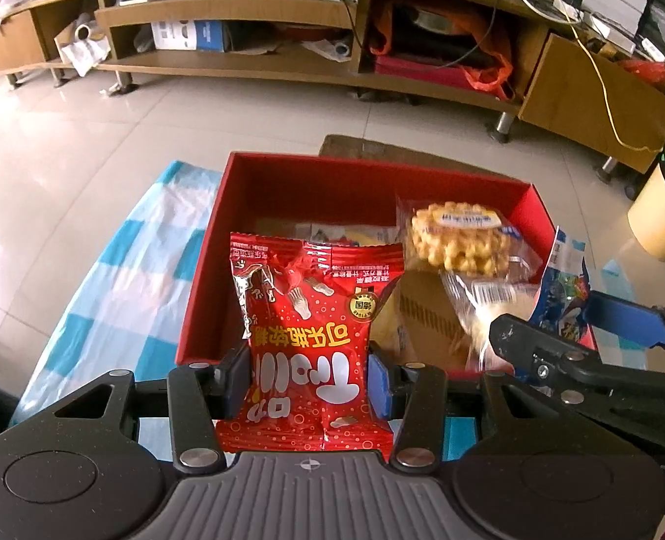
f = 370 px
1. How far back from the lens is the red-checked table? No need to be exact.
I can't see the red-checked table here.
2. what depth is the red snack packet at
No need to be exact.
About 0.14 m.
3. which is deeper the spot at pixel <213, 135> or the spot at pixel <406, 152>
The spot at pixel <213, 135>.
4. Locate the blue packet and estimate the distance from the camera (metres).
<564, 277>, 0.14 m
